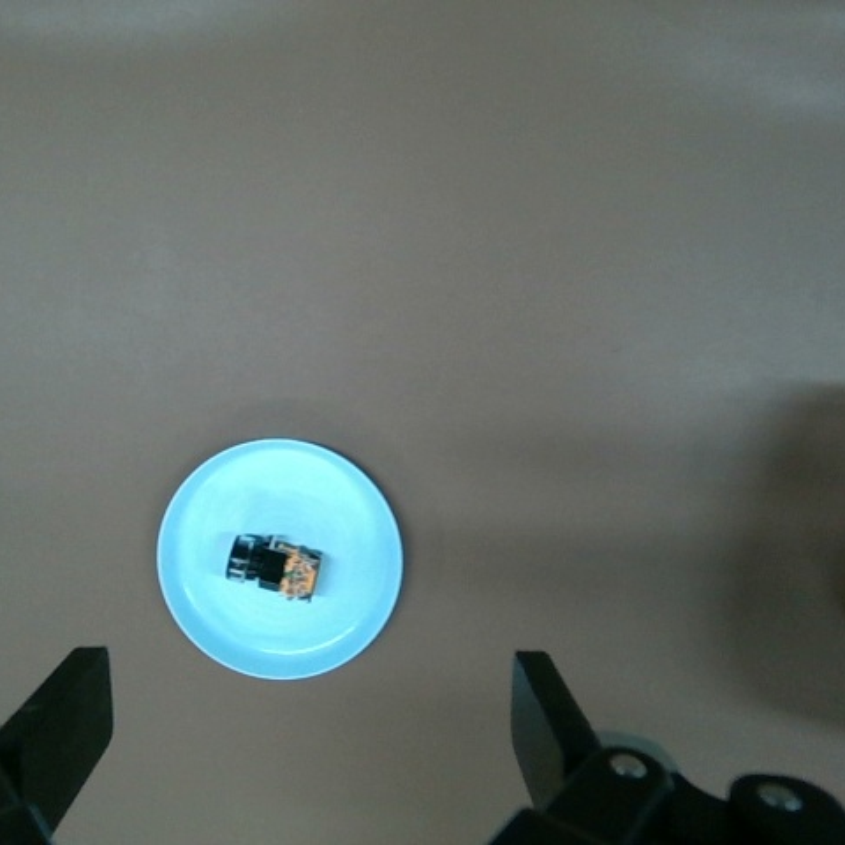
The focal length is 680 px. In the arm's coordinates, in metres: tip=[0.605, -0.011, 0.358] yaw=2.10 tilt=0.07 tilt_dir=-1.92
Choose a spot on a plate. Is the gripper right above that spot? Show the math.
Plate: at (349, 511)
Spot straight below the gripper: (361, 494)
Offset right in the picture ≈ -0.009 m
Offset up in the picture ≈ -0.014 m
Picture right, in the arm's axes = (cos(yaw), sin(yaw)) = (cos(2.10), sin(2.10)) = (-0.505, 0.863)
Picture up, in the arm's axes = (-sin(yaw), cos(yaw)) = (-0.863, -0.505)
Move = offset right · picture right + offset up · picture up = -0.009 · (-0.505, 0.863) + (-0.014) · (-0.863, -0.505) = (0.017, -0.001) m
New position = tip + move = (0.605, -0.011) + (0.017, -0.001) = (0.622, -0.012) m
Distance to move = √(0.017² + (-0.001)²) = 0.017 m
Lined up (within 0.02 m)? 0.017 < 0.02, so yes
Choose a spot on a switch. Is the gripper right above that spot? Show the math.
Switch: at (275, 569)
Spot straight below the gripper: (361, 494)
Offset right in the picture ≈ -0.063 m
Offset up in the picture ≈ -0.052 m
Picture right, in the arm's axes = (cos(yaw), sin(yaw)) = (cos(2.10), sin(2.10)) = (-0.505, 0.863)
Picture up, in the arm's axes = (-sin(yaw), cos(yaw)) = (-0.863, -0.505)
Move = offset right · picture right + offset up · picture up = -0.063 · (-0.505, 0.863) + (-0.052) · (-0.863, -0.505) = (0.077, -0.028) m
New position = tip + move = (0.605, -0.011) + (0.077, -0.028) = (0.682, -0.039) m
Distance to move = √(0.077² + (-0.028)²) = 0.082 m
Lined up (within 0.02 m)? 0.082 ≥ 0.02, so no
